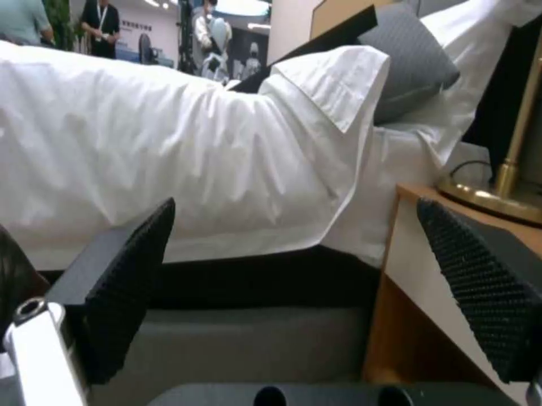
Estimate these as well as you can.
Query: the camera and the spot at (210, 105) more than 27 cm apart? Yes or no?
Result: Yes
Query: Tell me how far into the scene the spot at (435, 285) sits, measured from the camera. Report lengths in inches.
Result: 20.2 in, roughly.
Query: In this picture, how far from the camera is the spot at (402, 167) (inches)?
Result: 24.3 in, roughly.
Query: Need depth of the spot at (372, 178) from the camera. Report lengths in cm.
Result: Depth: 60.7 cm.
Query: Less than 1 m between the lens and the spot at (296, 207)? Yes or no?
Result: Yes
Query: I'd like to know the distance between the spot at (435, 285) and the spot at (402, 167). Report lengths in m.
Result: I'd say 0.205 m.
